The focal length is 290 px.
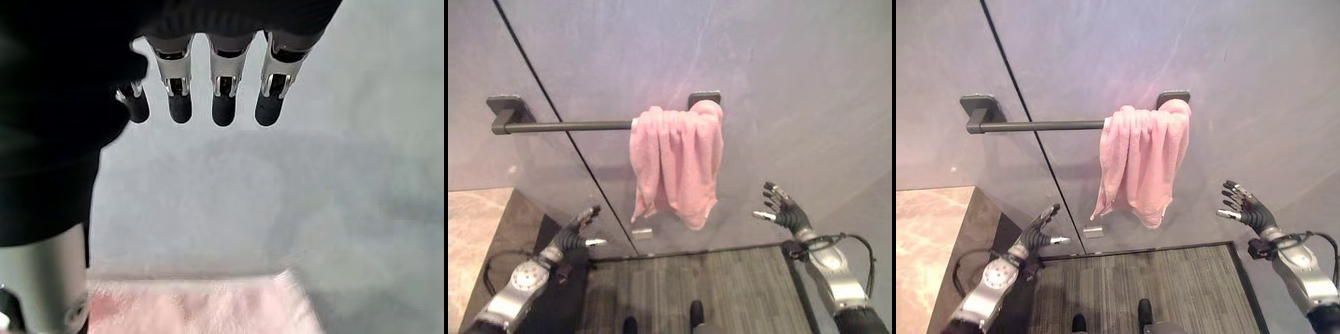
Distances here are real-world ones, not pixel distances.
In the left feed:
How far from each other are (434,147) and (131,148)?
1.133ft

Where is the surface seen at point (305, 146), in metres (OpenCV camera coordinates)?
(0.086, -0.021, 0.318)

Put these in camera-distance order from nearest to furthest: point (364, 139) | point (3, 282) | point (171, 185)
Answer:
point (3, 282) → point (171, 185) → point (364, 139)

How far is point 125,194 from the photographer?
270mm

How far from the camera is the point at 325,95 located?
319 millimetres

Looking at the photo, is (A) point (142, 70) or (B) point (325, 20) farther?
(B) point (325, 20)

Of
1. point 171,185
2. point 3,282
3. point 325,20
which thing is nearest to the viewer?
point 3,282

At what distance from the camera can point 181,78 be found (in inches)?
6.00

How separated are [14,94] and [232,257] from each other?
282 millimetres

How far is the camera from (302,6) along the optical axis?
8.2 centimetres

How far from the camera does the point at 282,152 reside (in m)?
0.311

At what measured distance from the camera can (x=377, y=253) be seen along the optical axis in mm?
375

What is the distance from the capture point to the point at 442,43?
35.2cm

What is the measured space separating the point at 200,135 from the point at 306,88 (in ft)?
0.392

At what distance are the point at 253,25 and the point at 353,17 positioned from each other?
0.923 feet

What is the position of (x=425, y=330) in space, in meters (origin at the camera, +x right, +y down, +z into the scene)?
(0.274, 0.221, 0.403)

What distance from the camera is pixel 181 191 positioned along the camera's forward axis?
285mm

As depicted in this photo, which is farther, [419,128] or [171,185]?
[419,128]

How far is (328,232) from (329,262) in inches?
1.63

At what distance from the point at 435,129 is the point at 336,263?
7.58 inches

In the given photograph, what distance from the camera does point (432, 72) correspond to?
1.156 feet

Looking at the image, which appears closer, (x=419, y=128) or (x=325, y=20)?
(x=325, y=20)

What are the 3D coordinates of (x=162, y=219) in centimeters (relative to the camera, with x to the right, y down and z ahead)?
(-5.9, 5.1, 28.1)
